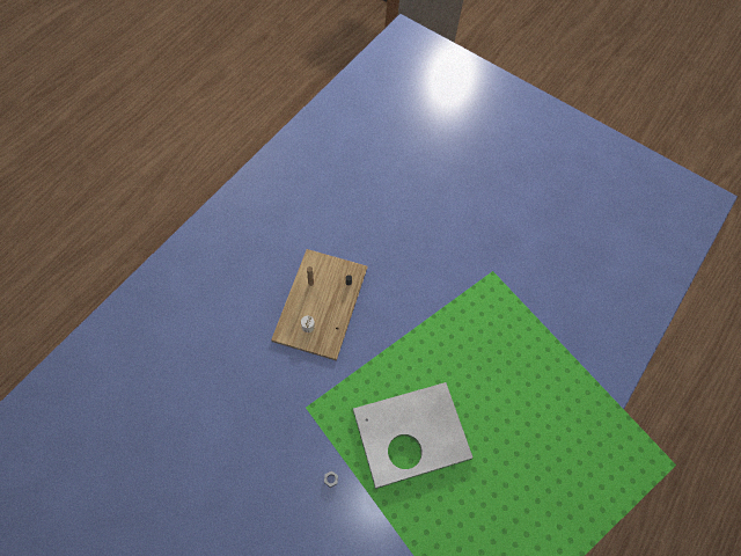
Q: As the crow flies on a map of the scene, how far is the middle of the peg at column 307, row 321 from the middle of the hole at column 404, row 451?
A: 249 mm
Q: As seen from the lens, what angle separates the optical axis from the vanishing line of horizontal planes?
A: 64°
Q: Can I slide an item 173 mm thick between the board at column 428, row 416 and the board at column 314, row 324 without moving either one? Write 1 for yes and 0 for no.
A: 0
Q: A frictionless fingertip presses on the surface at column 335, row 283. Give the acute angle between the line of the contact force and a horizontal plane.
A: 90°
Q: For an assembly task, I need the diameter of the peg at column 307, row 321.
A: 21 mm
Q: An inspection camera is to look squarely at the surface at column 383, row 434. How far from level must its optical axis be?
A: 89°
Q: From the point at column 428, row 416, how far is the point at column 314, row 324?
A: 230 mm
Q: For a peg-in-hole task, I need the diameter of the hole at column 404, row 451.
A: 51 mm
